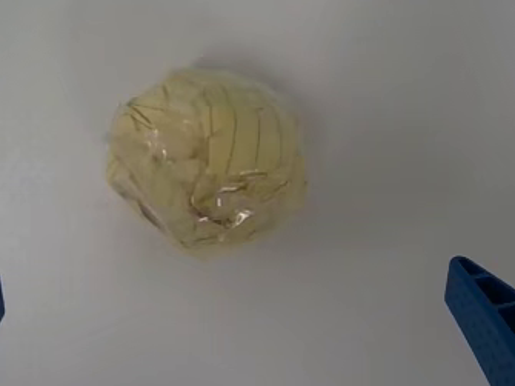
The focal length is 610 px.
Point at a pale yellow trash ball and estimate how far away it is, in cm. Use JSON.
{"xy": [200, 159], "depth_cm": 18.6}
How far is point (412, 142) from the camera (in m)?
0.248
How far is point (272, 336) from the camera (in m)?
0.242
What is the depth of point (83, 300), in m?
0.238
